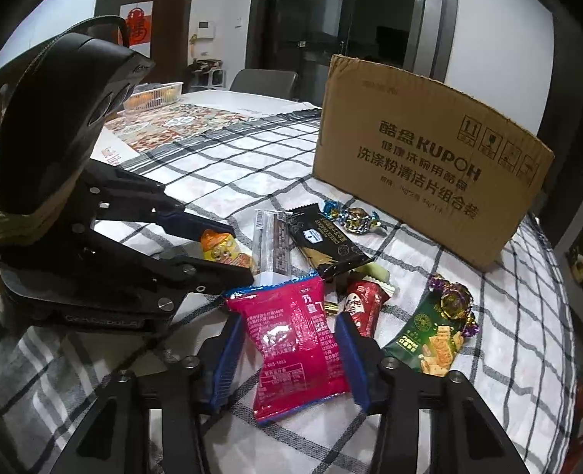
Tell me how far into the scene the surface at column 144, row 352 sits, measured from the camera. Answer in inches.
It's about 4.3 in away.

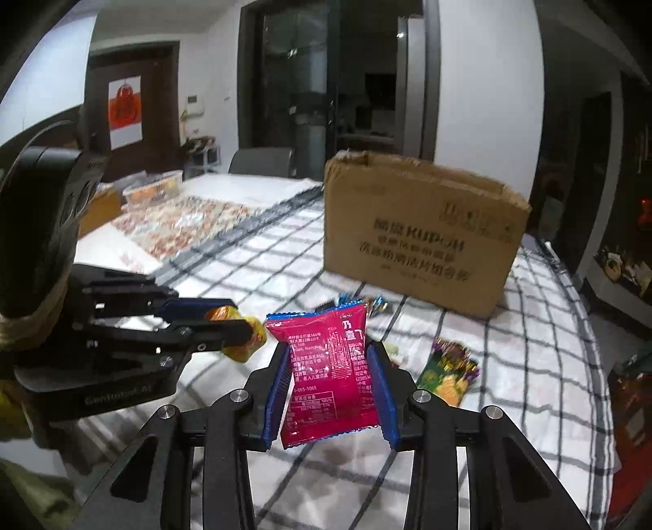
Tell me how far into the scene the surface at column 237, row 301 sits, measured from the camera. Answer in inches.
It's about 11.7 in away.

